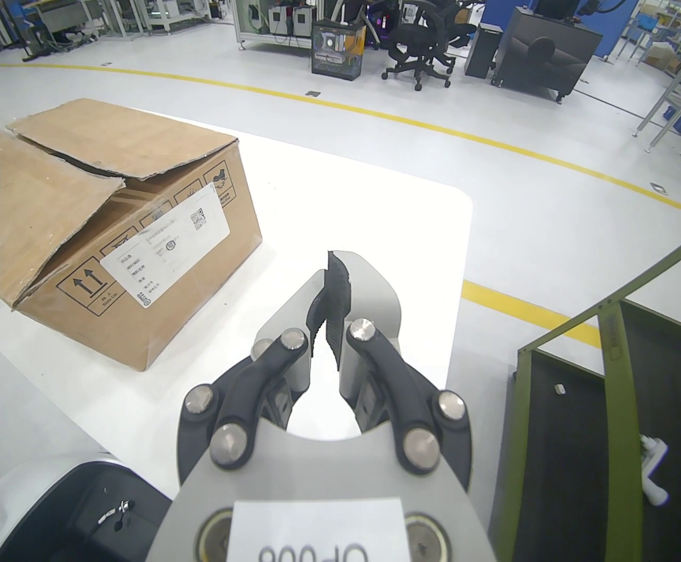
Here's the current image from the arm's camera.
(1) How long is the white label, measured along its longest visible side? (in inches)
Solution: close to 5.1 inches
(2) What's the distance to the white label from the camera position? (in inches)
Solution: 10.0 inches, roughly.
